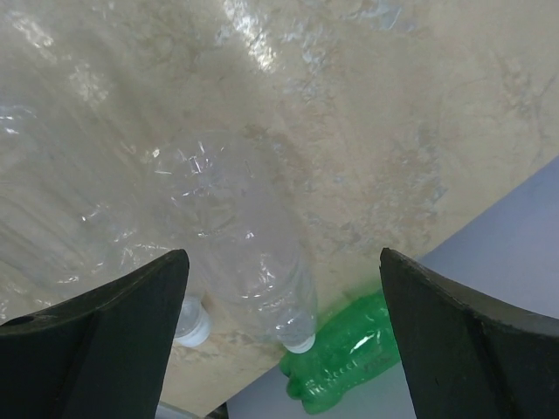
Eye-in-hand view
With x increasing to the right across the image, is the x-coordinate of the white cap seen at (196, 336) less than that of the green bottle seen at (354, 349)?
Yes.
After an up-down flip of the picture, where would the green bottle seen at (354, 349) sit relative to the white cap seen at (196, 336): right or left?
Right.
